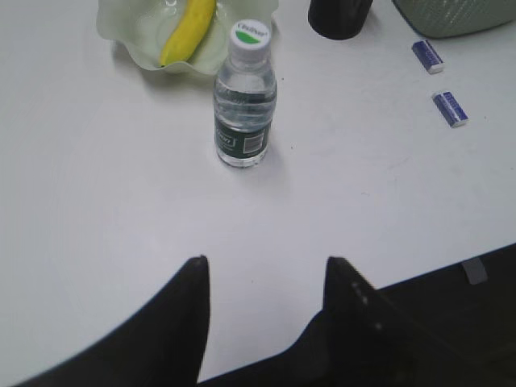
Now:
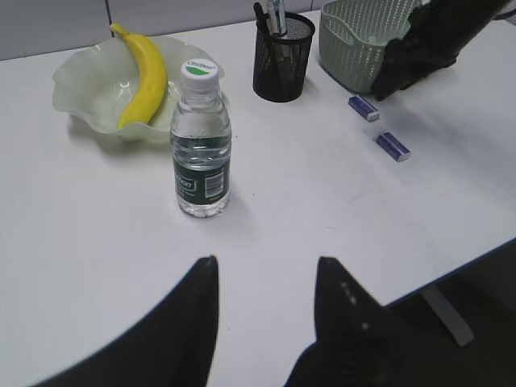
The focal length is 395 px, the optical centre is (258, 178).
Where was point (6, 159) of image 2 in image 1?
[53, 80]
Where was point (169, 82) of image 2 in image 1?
[218, 4]
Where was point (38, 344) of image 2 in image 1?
[83, 273]
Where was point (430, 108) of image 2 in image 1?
[504, 64]
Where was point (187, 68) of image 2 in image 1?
[237, 32]
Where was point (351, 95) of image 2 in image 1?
[417, 38]
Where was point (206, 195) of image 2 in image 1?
[244, 151]
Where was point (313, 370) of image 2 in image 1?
[322, 332]
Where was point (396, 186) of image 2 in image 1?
[442, 157]
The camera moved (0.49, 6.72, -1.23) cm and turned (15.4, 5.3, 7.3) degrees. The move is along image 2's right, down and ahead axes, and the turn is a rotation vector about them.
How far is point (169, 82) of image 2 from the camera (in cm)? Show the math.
Match in image 1: (218, 4)
Lens distortion: small
With the camera's turn undone = (218, 4) rotated by (-15.4, -5.3, -7.3) degrees = (171, 126)
Shift in y = 126 - 82 = 44 px
Pixels from centre = 126 - 178 = -52 px
Depth = (focal length × move down - pixels from centre × move ahead) / shift = (395 × 6.72 - (-52) × (-1.23)) / 44 = (2654.4 - 63.96) / 44 = 2590.44 / 44 = 58.9 cm
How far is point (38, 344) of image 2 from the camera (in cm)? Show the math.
Match in image 1: (83, 273)
Lens distortion: small
With the camera's turn undone = (83, 273) rotated by (-15.4, -5.3, -7.3) degrees = (36, 434)
Shift in y = 434 - 344 = 90 px
Pixels from centre = 434 - 178 = 256 px
Depth = (focal length × move down - pixels from centre × move ahead) / shift = (395 × 6.72 - 256 × (-1.23)) / 90 = (2654.4 - (-314.88)) / 90 = 2969.28 / 90 = 33.0 cm
